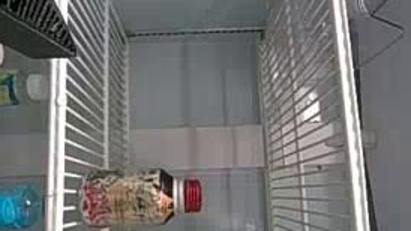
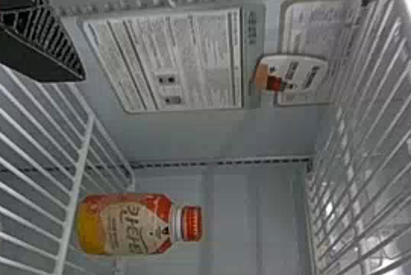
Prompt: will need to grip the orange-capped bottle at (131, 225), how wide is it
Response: roughly 0.063 metres

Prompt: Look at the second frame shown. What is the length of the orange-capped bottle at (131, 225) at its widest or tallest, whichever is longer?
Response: roughly 0.131 metres

